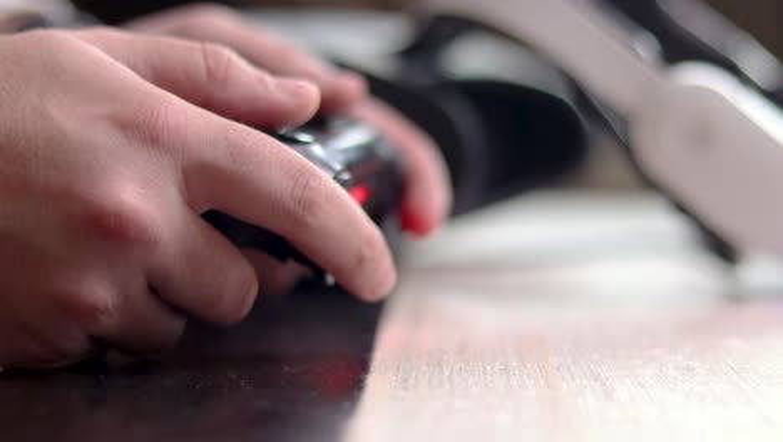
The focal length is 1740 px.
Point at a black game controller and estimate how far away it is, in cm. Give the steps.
Position in the image: (345, 168)
Endpoints: (233, 241), (388, 144)
Size in the image = √((388 - 233)² + (241 - 144)²) = 183 px
Physical size ≈ 8.0 cm
Depth = focal length · physical size / size in the image = 1740 · 8.0 / 183 = 76.1 cm
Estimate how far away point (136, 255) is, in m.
0.630
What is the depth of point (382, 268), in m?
0.694
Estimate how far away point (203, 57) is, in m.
0.689
